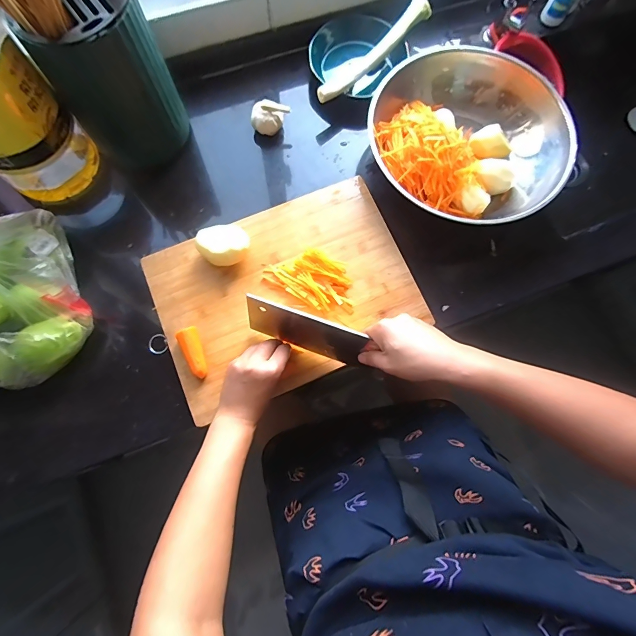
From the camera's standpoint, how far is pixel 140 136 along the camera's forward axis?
1.855 feet

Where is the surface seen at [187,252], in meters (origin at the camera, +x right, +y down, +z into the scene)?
(-0.198, -0.098, 0.540)

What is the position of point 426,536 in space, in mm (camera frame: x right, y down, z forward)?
(109, 220, 350)

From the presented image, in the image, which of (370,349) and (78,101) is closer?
(370,349)

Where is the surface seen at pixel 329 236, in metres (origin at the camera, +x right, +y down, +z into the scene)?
(0.019, -0.126, 0.558)

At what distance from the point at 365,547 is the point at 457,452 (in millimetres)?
218

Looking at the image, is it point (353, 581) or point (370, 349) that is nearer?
point (353, 581)

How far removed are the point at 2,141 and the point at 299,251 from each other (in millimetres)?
409

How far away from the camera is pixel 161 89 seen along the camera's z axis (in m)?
0.512

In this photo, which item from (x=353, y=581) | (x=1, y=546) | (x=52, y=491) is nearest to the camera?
(x=353, y=581)

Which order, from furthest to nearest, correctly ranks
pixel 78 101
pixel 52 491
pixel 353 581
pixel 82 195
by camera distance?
1. pixel 52 491
2. pixel 82 195
3. pixel 78 101
4. pixel 353 581

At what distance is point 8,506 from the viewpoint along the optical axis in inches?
29.84

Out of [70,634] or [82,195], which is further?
[70,634]

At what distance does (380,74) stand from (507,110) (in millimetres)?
230

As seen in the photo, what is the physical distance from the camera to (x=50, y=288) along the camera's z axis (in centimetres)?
46.9

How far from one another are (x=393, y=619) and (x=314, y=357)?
300mm

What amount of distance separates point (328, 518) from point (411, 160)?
51.4 centimetres

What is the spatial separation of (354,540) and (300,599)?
95 millimetres

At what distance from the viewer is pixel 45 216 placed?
528 mm

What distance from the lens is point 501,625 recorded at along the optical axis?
0.722 ft

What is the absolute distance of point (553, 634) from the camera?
0.206m

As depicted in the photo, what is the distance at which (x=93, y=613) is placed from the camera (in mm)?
794

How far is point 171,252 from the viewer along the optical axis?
21.18 inches
